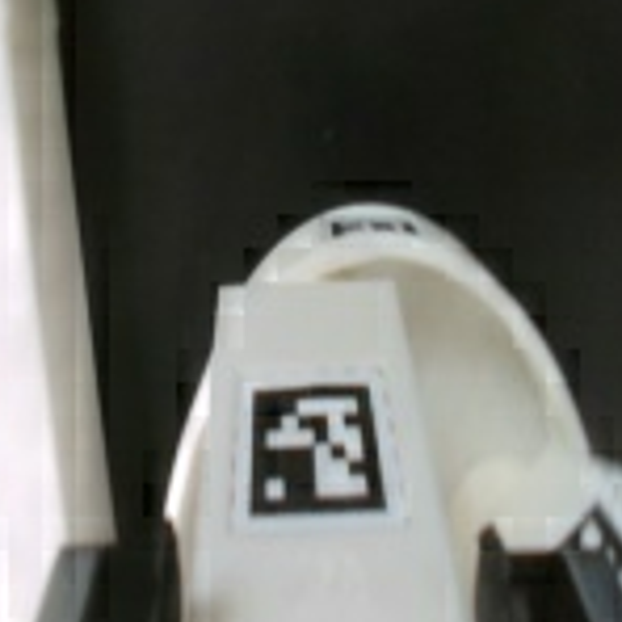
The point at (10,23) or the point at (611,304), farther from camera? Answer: point at (611,304)
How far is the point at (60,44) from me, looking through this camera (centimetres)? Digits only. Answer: 17.1
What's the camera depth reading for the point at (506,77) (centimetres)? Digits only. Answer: 17.3
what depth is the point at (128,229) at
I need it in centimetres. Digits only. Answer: 17.7
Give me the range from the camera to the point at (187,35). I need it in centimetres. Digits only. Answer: 17.1
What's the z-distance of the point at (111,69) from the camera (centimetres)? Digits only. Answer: 17.2
